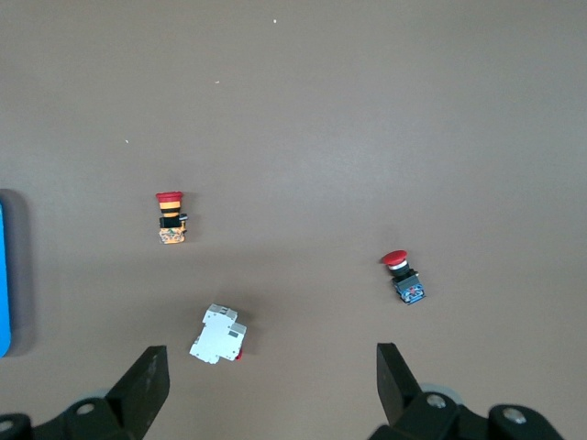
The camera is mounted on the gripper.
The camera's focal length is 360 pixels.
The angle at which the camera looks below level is 87°.
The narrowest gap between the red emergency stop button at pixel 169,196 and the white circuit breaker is 0.166 m.
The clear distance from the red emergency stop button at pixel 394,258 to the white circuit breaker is 0.231 m.
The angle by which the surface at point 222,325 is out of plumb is 88°.
